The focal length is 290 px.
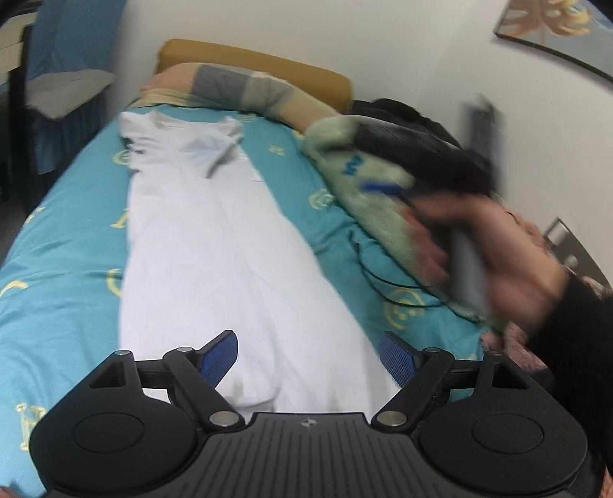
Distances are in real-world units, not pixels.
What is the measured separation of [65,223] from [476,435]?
0.47 m

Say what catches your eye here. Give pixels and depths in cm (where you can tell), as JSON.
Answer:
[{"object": "teal bed sheet", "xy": [65, 245], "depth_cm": 27.3}, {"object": "pale green patterned blanket", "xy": [367, 192]}, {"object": "white garment", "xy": [214, 249], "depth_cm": 34.6}, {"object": "black cable", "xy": [391, 286]}, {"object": "striped pillow", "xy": [245, 87], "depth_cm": 71.6}]

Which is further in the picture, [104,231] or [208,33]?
[208,33]

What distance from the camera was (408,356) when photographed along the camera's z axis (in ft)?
0.34

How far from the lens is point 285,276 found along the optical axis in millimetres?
370

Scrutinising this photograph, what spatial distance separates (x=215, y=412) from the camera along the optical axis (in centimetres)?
6.2

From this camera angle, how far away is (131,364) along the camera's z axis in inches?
3.10

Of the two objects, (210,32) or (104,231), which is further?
(210,32)

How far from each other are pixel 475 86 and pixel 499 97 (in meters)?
0.15

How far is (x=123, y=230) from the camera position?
0.33 meters

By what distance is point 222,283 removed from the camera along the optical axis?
320mm

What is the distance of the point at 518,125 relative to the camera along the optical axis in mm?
674

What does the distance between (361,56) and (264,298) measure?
1205mm

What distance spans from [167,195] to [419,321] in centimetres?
43.5

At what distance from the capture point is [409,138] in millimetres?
213

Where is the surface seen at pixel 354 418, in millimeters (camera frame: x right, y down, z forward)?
(11, 36, 60)

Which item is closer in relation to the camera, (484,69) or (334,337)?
(334,337)

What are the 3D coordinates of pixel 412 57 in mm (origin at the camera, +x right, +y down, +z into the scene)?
(481, -967, 998)
